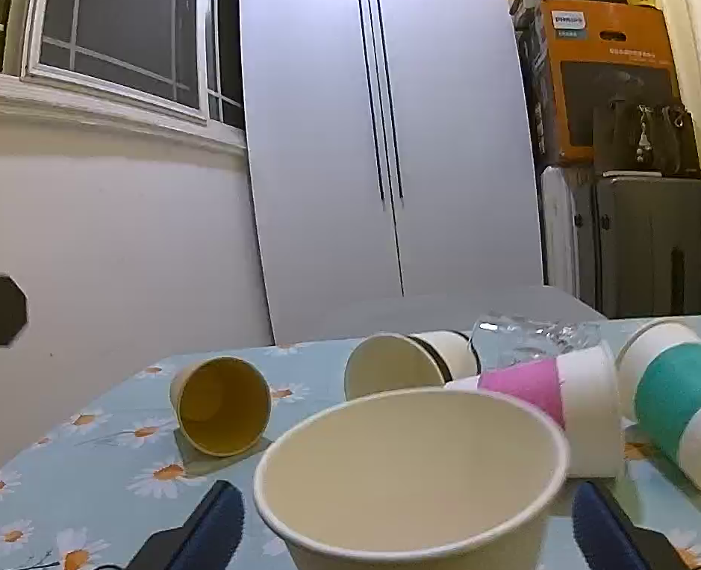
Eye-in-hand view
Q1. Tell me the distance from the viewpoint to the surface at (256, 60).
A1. 157.1 centimeters

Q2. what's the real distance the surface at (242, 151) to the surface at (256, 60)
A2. 36.2 centimeters

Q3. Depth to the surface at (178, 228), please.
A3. 121.0 centimeters

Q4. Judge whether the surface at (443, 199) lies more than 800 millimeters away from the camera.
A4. Yes

